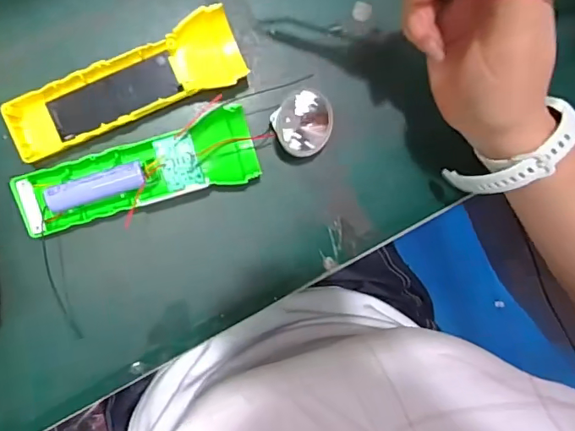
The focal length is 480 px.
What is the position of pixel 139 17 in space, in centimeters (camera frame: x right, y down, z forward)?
(-10.6, -14.2, 33.8)

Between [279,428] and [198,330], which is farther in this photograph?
[198,330]

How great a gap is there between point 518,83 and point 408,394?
0.171 metres

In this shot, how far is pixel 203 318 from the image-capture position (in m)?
0.352

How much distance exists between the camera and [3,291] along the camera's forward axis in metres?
0.332

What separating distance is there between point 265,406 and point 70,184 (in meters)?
0.185

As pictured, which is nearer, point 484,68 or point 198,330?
point 484,68

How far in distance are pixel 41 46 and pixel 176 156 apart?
127mm

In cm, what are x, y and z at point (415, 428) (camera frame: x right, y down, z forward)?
(6.5, 10.9, 25.4)

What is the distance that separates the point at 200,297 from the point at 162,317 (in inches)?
1.22

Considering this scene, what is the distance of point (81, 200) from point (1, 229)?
0.248 ft

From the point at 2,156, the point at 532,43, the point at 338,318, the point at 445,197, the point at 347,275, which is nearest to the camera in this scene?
the point at 532,43

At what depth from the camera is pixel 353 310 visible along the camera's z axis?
0.447 m

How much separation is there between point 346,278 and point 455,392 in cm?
22.3

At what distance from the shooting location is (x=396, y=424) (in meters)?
0.256

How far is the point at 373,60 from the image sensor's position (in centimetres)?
35.7

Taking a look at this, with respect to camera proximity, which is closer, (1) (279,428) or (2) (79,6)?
(1) (279,428)

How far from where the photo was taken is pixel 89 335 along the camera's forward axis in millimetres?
340

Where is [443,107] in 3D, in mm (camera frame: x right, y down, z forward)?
(95, -66, 303)

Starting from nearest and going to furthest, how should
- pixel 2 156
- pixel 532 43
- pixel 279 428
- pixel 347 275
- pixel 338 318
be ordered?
pixel 532 43
pixel 279 428
pixel 2 156
pixel 338 318
pixel 347 275

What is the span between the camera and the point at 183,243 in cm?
34.7

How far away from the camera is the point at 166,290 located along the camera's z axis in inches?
13.64

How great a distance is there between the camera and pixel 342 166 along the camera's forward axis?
0.361 metres
